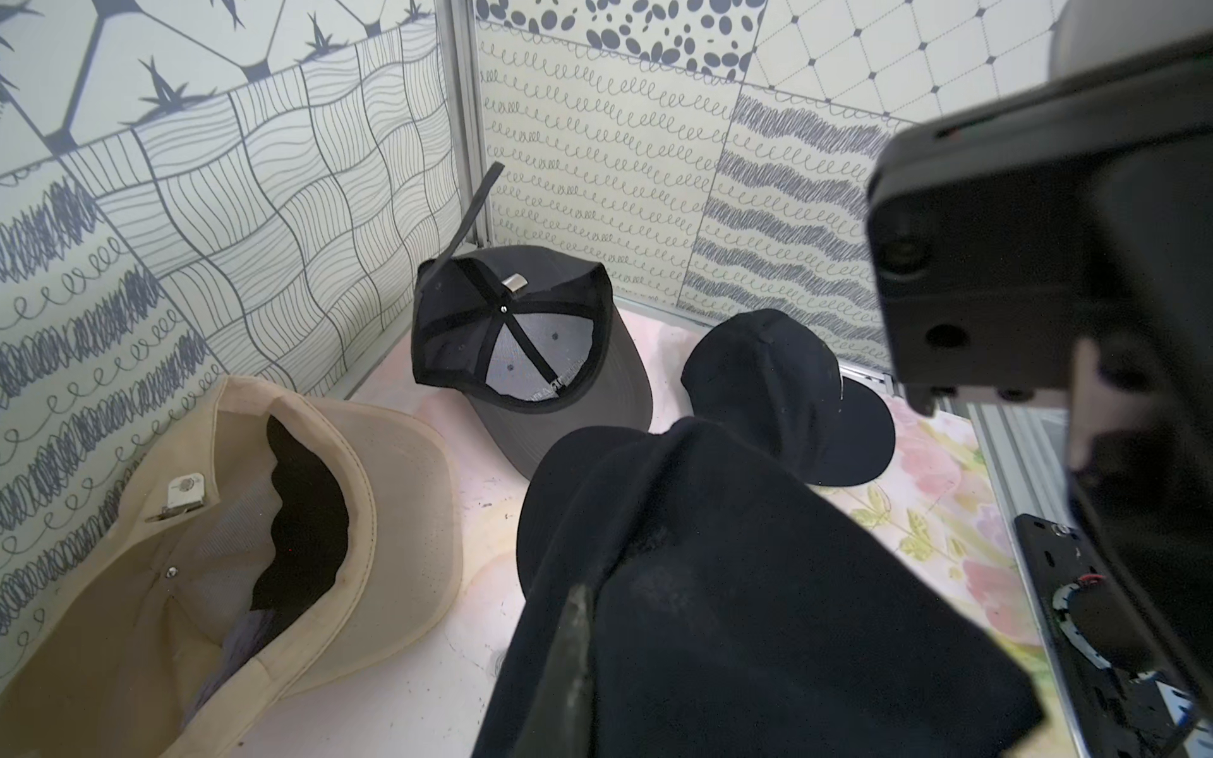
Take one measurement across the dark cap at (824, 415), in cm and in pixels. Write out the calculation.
True span ≈ 24.7 cm
Edge pixels: (700, 341), (891, 456)
Span in the image = √((891 − 700)² + (456 − 341)²) = 223 px
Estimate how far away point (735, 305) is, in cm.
64.9
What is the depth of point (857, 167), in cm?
47.5
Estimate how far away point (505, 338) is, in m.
0.52
